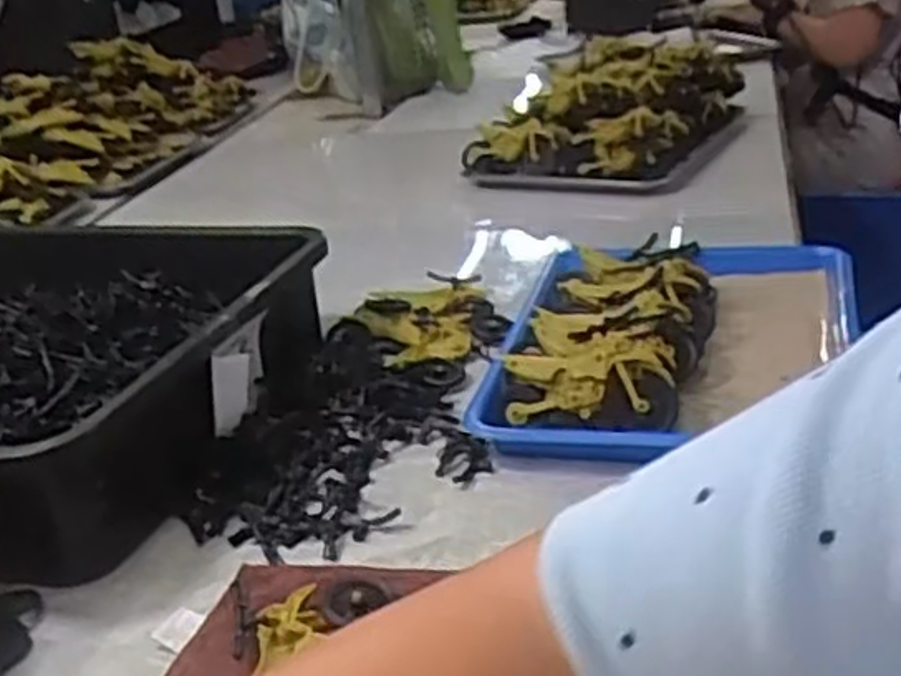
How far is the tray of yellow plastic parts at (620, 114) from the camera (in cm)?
129.1
